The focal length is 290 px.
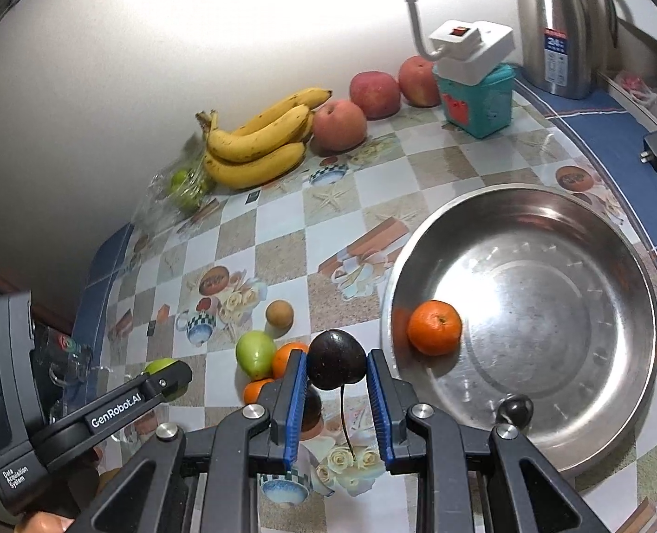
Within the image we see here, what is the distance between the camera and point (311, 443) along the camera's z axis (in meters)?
0.204

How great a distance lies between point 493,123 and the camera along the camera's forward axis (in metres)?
0.269

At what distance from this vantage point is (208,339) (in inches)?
11.88

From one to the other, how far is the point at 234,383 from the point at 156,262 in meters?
0.287

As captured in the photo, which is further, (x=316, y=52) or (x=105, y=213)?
(x=105, y=213)

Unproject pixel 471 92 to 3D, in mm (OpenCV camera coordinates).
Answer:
(152, -191, 236)

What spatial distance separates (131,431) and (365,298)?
0.377m

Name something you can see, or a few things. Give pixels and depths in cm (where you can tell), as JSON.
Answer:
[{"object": "dark round plum", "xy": [337, 360], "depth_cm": 11.6}, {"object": "shiny steel bowl", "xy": [567, 452]}]

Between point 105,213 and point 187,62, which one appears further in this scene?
point 105,213

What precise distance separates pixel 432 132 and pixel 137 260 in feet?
1.827

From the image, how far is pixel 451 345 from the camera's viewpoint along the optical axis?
18.0 cm

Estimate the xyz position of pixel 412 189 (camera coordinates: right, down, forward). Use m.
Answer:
(0.089, -0.083, 0.287)

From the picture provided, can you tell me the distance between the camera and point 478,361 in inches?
7.32

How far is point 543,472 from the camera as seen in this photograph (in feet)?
0.132

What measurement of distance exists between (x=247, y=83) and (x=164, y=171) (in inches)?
10.37

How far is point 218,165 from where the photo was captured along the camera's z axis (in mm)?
401

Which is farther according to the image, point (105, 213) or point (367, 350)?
point (105, 213)

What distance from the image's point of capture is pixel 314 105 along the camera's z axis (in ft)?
1.206
